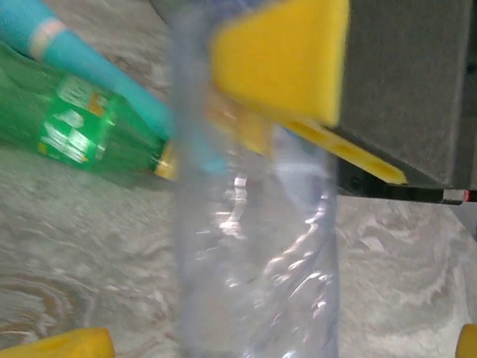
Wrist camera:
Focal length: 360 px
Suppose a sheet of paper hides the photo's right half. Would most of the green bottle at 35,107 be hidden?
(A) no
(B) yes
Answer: A
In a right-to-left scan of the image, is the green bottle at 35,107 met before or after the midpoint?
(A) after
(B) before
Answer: A
